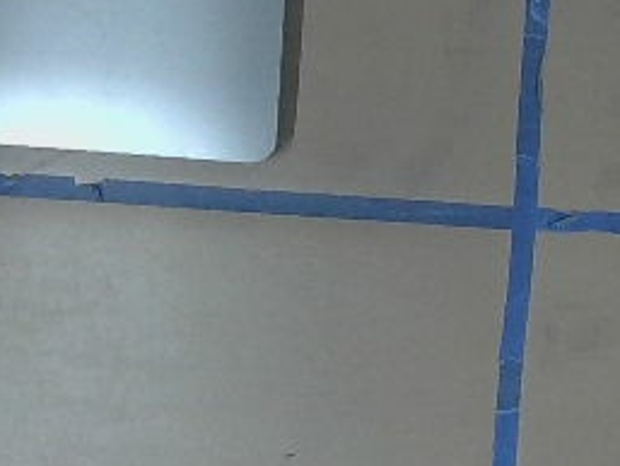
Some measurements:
How far back from the lens is the surface at (389, 1), in inches?
=> 18.5 in
From this vantage point, how far off is the surface at (440, 334), in inches?
=> 18.9 in
Tell me how far into the scene the surface at (160, 8) sits, measured from the camera. Report lengths in inches.
=> 18.6 in
What distance is the surface at (49, 281) from the camera at, in inches?
=> 19.5 in
Does the surface at (71, 397) sit beyond the 10 in mark from the camera?
=> yes
Estimate the camera's range to the surface at (232, 129). Report lengths in inches.
=> 18.7 in
what's the real distance the surface at (232, 129) to the surface at (71, 397)
Report lengths in inches.
=> 5.3 in
